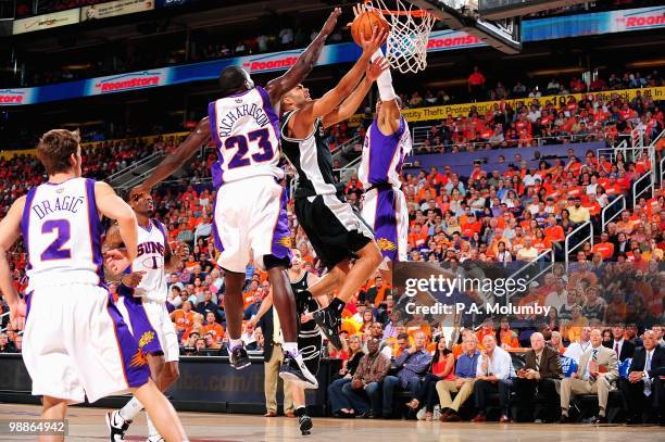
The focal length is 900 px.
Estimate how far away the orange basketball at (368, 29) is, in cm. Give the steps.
Opposite edges: (352, 38), (385, 19)
Physical size ≈ 30.2 cm
Size in the image = √((385 − 352)² + (38 − 19)²) = 38 px
Depth = focal length × physical size / size in the image = 900 × 30.2 / 38 = 715.3 cm
